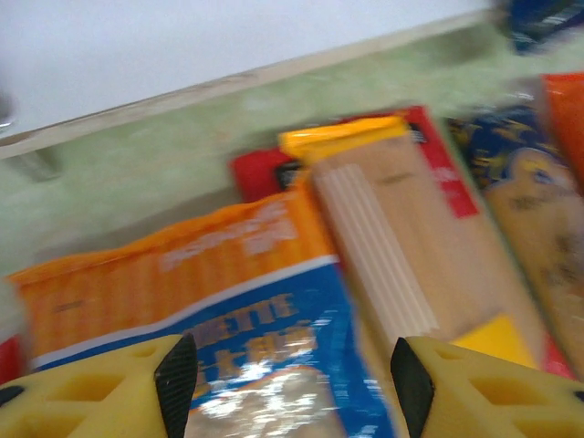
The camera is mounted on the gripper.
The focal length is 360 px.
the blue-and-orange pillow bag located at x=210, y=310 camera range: 18.1 cm
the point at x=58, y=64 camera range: 21.0 cm
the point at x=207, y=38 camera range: 23.4 cm
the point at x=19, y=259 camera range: 23.0 cm
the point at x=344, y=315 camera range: 19.5 cm
